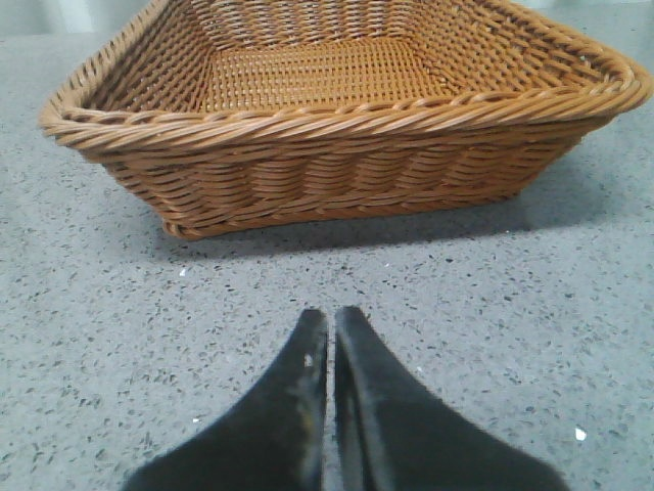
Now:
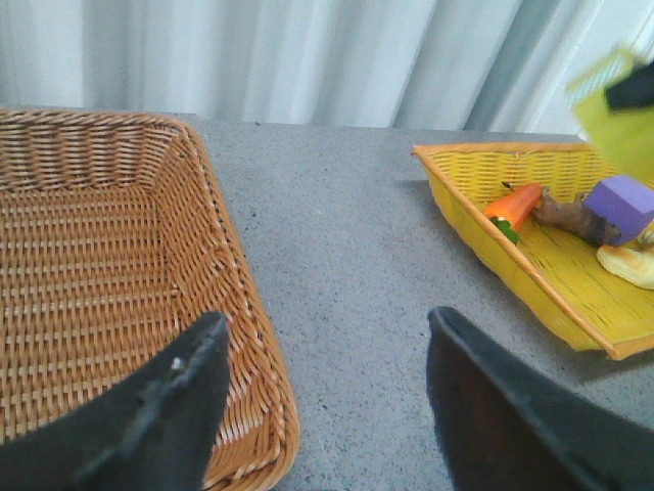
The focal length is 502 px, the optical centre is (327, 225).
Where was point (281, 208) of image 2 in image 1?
hidden
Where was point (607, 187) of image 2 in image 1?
out of view
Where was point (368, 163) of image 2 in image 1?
[633, 24]
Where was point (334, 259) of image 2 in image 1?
hidden
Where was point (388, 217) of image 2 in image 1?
out of view
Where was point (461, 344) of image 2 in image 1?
on the gripper
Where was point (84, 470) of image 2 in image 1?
on the gripper
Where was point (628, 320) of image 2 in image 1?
out of view
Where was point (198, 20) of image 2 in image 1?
out of view
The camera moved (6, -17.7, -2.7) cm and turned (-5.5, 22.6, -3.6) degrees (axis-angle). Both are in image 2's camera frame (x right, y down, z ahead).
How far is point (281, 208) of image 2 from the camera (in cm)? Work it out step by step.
Same point in image 1: hidden, so can't triangulate
Depth ≈ 51.0 cm
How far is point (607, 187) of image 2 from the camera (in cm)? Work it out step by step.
Same point in image 1: out of view, so can't triangulate
Depth ≈ 59.3 cm
